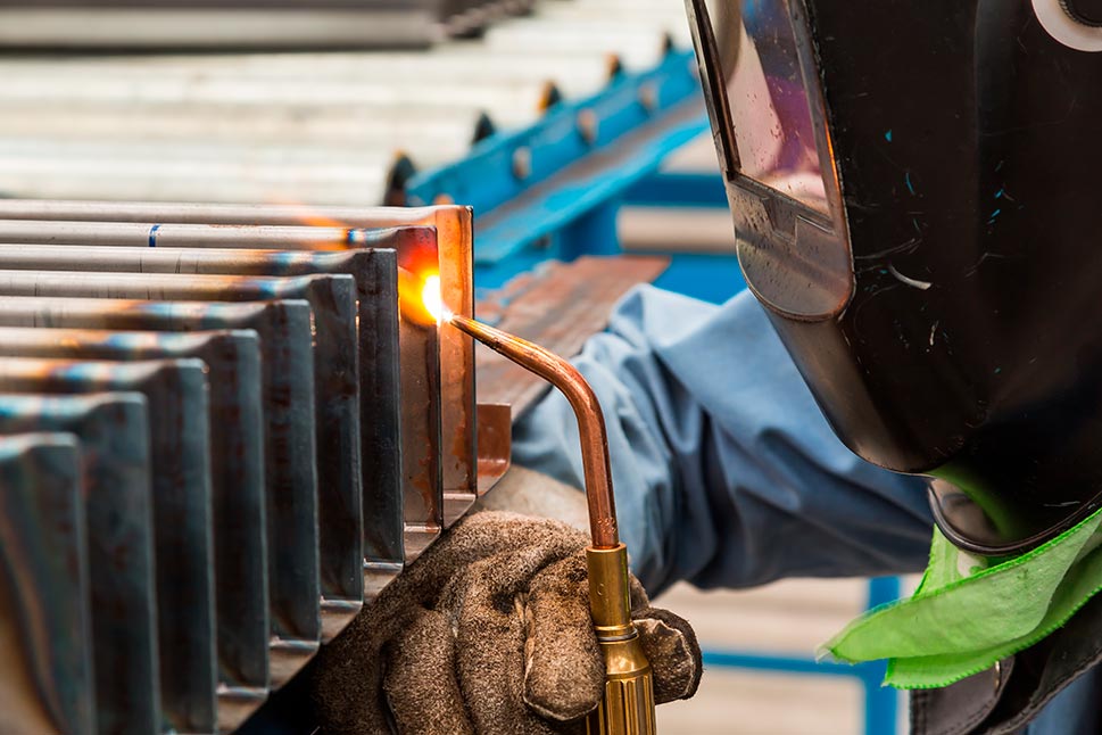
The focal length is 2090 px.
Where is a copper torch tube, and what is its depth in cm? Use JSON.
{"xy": [581, 412], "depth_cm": 78.1}
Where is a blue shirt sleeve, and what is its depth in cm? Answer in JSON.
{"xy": [725, 454], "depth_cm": 108.3}
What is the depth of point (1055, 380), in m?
0.82
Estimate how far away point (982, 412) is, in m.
0.82
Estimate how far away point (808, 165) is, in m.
0.80
